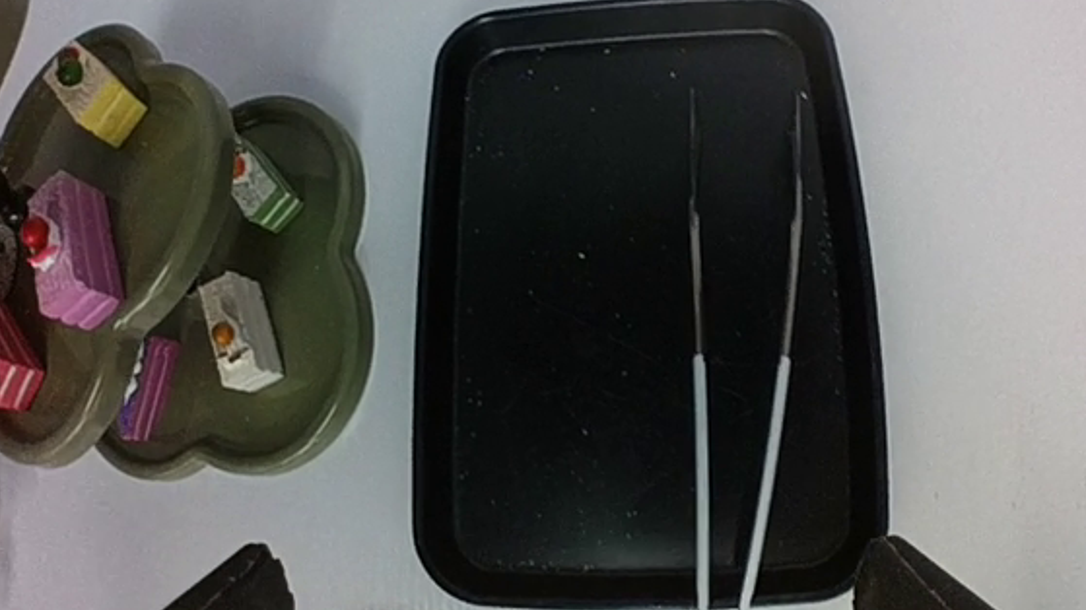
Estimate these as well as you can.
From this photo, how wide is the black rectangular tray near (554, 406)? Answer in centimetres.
24.0 centimetres
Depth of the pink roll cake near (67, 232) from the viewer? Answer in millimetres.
233 millimetres
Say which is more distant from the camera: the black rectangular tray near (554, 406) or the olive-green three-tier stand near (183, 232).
The black rectangular tray
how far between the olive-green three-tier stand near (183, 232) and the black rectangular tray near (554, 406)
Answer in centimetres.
20.6 centimetres
